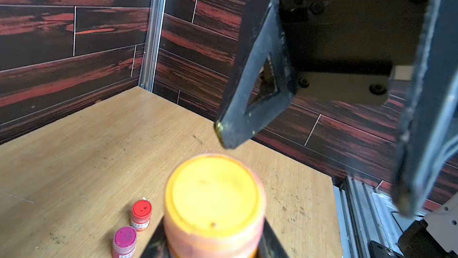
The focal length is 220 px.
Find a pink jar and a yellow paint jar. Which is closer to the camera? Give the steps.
Pink jar: pixel (124, 241), depth ≈ 32.1 cm
Yellow paint jar: pixel (215, 192), depth ≈ 6.9 cm
Depths: 6.9 < 32.1
Closer to the camera: yellow paint jar
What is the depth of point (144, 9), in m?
0.696
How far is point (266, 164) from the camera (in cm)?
61.9
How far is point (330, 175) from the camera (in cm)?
67.5
